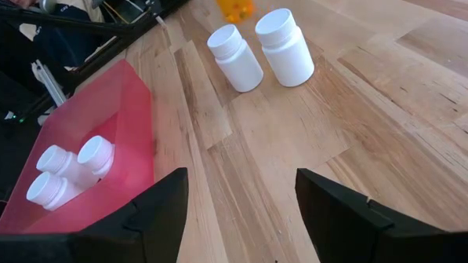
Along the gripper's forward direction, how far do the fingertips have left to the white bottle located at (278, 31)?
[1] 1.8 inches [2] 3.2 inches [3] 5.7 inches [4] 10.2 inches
3
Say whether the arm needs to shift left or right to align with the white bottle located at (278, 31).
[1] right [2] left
1
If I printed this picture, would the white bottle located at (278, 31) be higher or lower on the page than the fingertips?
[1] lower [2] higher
2
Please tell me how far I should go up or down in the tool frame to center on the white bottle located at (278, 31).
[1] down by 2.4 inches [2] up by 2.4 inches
2
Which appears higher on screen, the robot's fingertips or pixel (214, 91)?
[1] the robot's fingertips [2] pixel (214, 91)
2
